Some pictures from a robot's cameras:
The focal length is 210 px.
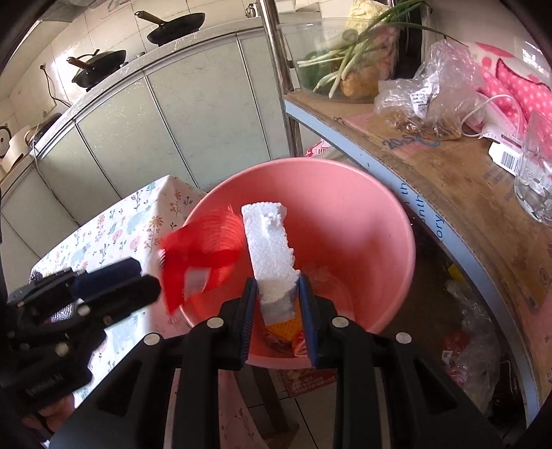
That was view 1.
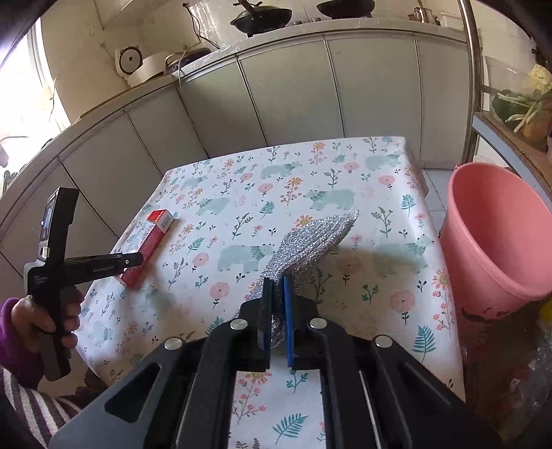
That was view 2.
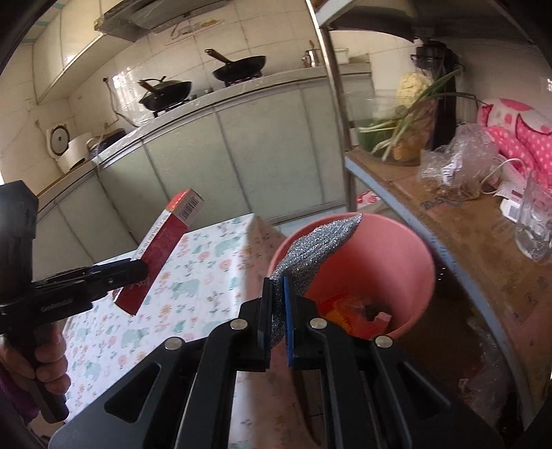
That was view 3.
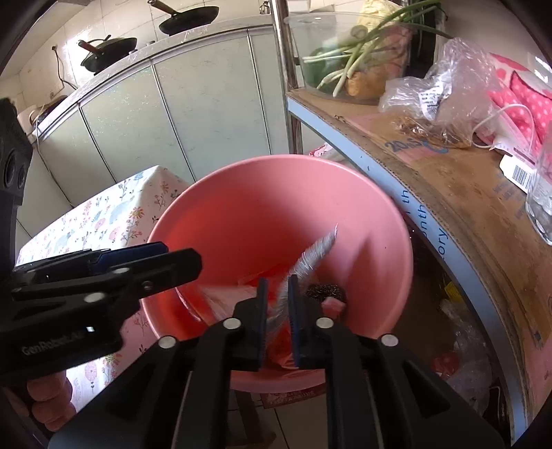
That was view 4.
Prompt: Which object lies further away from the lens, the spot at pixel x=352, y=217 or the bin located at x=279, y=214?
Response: bin located at x=279, y=214

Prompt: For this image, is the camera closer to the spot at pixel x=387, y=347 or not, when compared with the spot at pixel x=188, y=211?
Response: Yes

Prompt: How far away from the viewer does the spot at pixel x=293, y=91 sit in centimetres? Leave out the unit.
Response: 36.1

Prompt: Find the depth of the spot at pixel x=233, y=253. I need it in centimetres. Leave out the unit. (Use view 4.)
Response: 26.3

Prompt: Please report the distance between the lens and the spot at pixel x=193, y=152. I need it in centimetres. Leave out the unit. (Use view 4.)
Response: 87.3

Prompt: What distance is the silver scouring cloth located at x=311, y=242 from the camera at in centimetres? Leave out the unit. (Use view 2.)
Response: 15.0

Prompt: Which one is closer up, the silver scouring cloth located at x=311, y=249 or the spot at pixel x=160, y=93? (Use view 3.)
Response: silver scouring cloth located at x=311, y=249

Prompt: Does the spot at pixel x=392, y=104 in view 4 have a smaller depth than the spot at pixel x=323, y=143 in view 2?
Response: Yes

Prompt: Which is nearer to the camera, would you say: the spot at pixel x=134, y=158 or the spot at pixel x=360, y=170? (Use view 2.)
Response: spot at pixel x=360, y=170

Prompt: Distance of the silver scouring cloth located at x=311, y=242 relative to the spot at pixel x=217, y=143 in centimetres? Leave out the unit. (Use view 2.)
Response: 111.2

